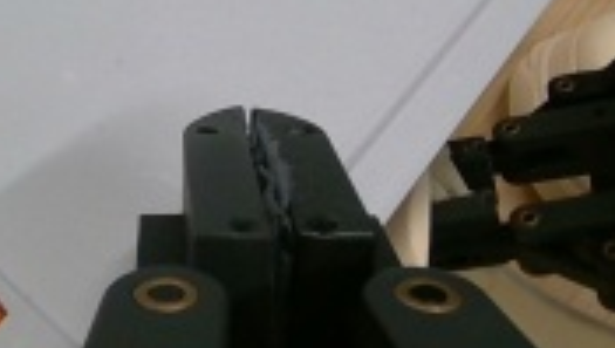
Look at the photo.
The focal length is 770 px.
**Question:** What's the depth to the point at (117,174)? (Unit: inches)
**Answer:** 4.3 in

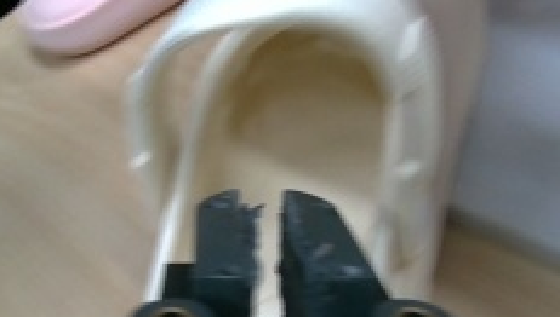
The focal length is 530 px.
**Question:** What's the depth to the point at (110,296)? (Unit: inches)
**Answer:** 9.2 in

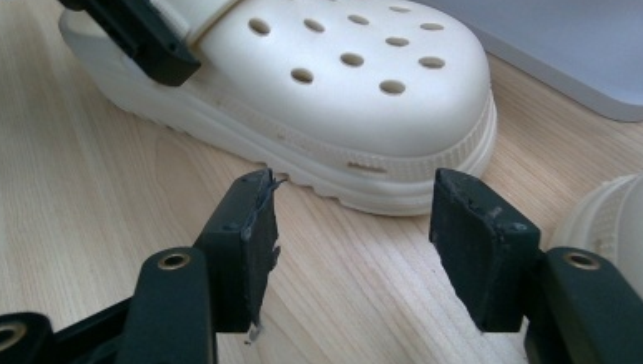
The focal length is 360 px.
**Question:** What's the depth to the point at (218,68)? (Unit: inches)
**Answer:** 6.4 in

